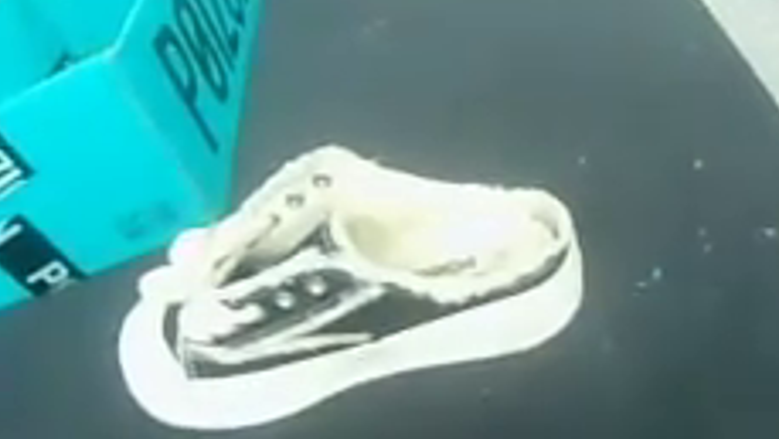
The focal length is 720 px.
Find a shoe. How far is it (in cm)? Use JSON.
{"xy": [362, 270], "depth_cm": 30.9}
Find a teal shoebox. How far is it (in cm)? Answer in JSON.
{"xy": [66, 134], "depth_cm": 40.6}
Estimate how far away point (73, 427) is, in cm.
39.5
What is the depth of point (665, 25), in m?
0.531
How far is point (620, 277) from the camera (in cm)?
37.7
